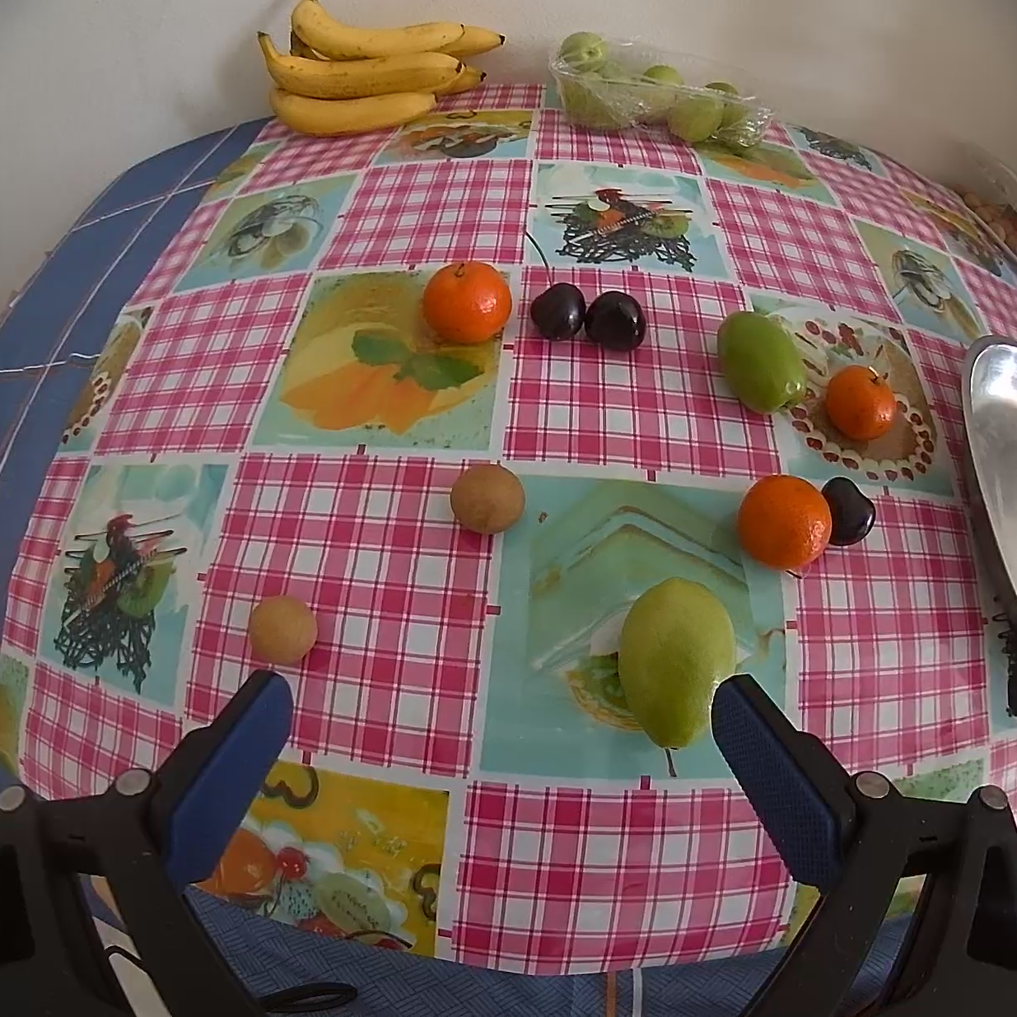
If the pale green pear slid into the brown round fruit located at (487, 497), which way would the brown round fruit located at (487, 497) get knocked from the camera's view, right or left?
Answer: left
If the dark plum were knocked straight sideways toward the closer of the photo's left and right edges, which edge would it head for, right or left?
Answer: right
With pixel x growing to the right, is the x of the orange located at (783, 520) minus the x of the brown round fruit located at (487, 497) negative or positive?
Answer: positive
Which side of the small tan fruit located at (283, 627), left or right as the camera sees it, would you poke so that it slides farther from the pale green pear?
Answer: right
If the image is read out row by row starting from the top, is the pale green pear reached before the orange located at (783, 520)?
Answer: no
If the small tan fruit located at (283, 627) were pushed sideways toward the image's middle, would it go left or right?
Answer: right
